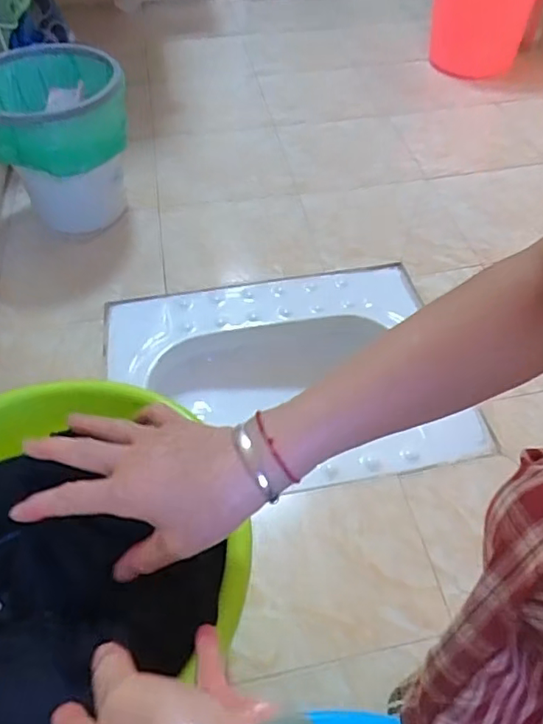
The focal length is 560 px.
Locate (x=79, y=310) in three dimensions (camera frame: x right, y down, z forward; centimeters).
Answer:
(-34.5, -9.5, 103.0)

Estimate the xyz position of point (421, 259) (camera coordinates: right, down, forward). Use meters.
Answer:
(0.293, -0.202, 1.082)

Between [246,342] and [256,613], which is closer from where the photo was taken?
[256,613]

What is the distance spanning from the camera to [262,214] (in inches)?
45.81

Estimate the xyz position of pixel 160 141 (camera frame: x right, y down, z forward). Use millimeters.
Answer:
(-254, -509, 1289)

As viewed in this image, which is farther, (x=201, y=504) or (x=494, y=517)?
(x=201, y=504)

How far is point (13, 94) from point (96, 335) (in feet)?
1.557

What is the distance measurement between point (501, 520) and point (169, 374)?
0.751 meters

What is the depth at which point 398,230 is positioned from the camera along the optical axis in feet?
3.731

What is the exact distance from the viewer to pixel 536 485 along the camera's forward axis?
27.2 cm

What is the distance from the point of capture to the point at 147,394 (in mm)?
516

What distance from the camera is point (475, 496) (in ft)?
2.466

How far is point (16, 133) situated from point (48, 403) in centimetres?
61.9

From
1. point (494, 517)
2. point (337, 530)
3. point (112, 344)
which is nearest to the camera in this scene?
point (494, 517)

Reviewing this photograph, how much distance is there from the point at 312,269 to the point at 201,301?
23.0 cm

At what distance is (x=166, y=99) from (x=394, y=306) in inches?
32.11

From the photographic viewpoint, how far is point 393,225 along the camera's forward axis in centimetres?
114.0

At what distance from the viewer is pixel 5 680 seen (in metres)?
0.356

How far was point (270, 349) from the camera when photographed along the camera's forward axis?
99.5cm

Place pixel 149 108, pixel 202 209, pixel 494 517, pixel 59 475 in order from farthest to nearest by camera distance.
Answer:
pixel 149 108, pixel 202 209, pixel 59 475, pixel 494 517

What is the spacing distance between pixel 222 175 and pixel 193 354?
527 mm

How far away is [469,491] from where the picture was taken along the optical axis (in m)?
0.760

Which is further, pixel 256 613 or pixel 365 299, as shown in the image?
pixel 365 299
